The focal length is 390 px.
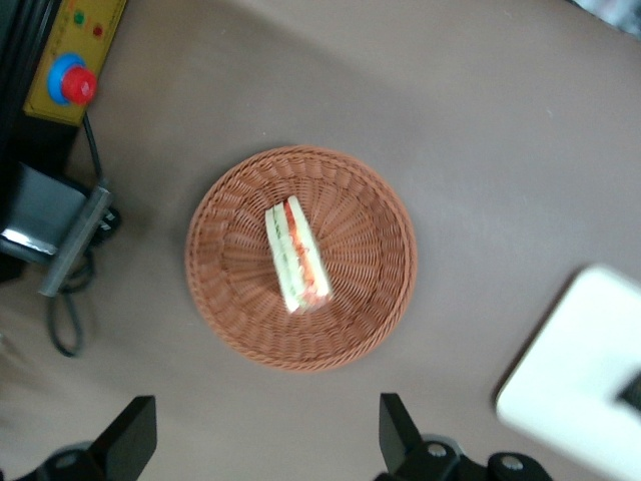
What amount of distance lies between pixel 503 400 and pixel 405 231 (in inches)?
12.56

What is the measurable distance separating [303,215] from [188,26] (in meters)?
0.288

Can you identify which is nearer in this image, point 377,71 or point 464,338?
point 377,71

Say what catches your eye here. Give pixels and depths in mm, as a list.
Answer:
- sandwich [296, 257]: 454 mm
- basket [365, 301]: 547 mm
- tray [581, 382]: 584 mm

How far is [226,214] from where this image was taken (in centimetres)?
51.5

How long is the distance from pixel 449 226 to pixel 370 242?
0.115 metres

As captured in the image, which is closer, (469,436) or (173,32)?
(173,32)

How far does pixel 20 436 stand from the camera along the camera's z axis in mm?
592

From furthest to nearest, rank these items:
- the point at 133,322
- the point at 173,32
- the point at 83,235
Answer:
the point at 133,322 → the point at 173,32 → the point at 83,235

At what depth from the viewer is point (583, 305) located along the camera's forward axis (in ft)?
1.849

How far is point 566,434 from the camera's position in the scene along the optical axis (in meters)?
0.598

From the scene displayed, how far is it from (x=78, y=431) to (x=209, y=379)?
222 millimetres

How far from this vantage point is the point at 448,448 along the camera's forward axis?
4.62 inches

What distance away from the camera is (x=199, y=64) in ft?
1.661

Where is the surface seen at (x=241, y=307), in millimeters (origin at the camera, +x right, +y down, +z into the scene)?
(-114, 86, 545)

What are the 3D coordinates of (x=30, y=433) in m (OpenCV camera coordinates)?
(-0.447, 0.287, 0.591)

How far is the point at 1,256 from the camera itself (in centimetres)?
49.0

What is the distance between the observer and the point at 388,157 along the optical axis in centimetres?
52.8
